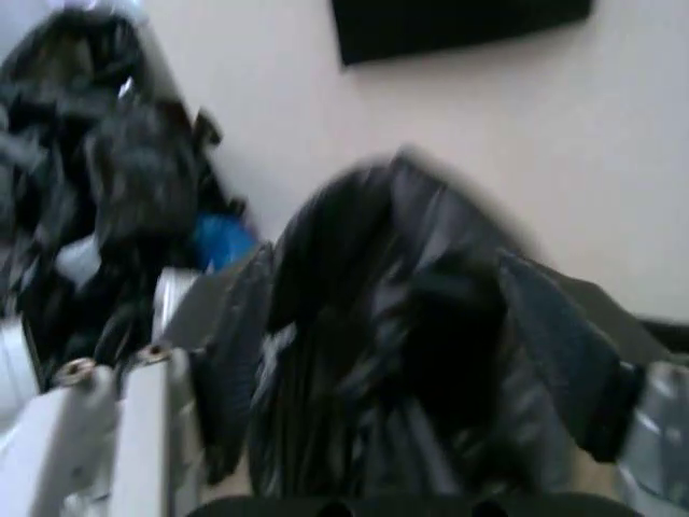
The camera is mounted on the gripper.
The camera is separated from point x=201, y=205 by 78cm.
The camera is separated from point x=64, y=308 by 58cm.
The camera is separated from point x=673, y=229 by 45cm.
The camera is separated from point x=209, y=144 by 78cm.
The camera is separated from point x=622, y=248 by 49cm.
